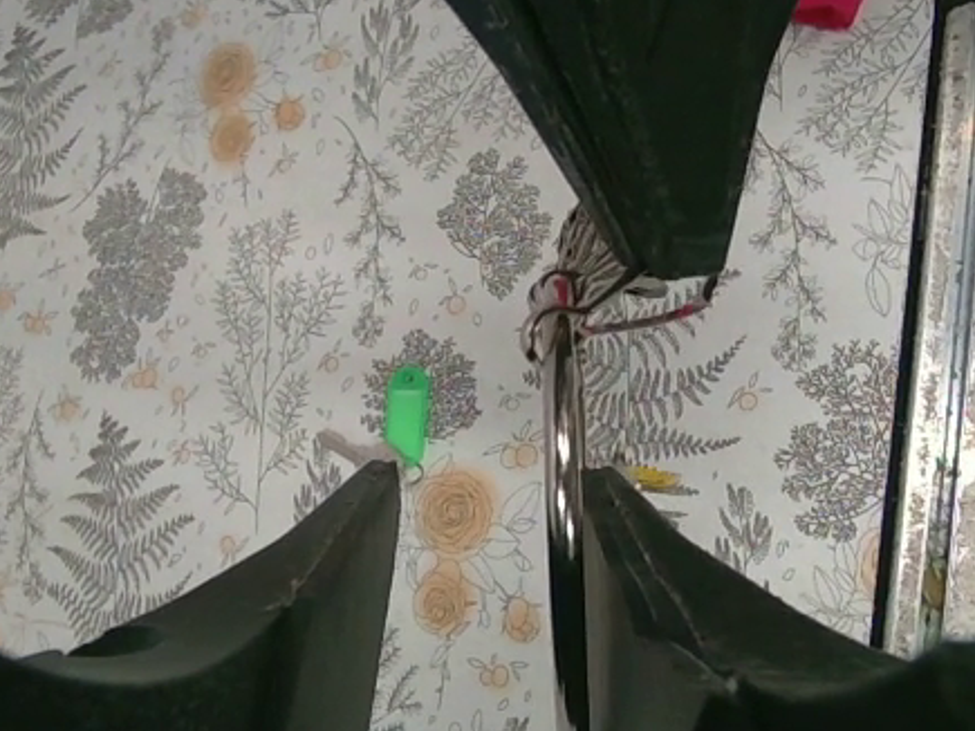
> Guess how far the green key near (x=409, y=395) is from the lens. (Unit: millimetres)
about 418 mm
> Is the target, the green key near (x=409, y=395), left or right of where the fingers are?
left
